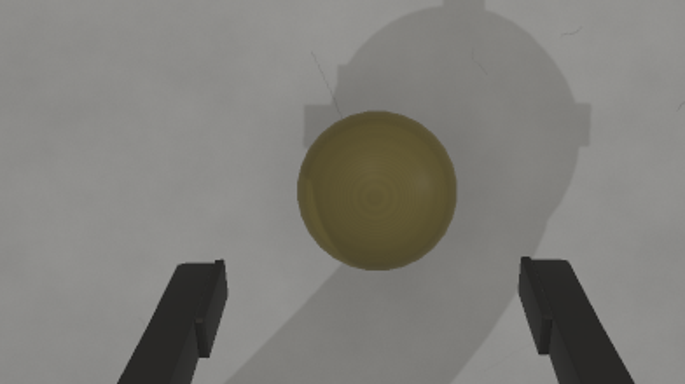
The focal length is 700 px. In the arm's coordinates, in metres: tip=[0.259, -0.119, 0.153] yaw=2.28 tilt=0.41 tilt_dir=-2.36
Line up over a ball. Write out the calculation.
Ball: pixel (376, 191)
Spot straight below the gripper: (383, 196)
Offset right in the image: about -0.002 m
Offset up in the image: about 0.002 m
Image right, in the arm's axes = (cos(yaw), sin(yaw)) = (cos(2.28), sin(2.28)) = (-0.651, 0.759)
Image up, in the arm's axes = (-sin(yaw), cos(yaw)) = (-0.759, -0.651)
Move = offset right * image right + offset up * image up = -0.002 * (-0.651, 0.759) + 0.002 * (-0.759, -0.651) = (0.000, -0.003) m
Target = tip + move = (0.259, -0.119) + (0.000, -0.003) = (0.259, -0.122) m
Distance to move = sqrt(0.000^2 + (-0.003)^2) = 0.003 m
Lined up already (within 0.02 m)? 0.003 < 0.02, so yes
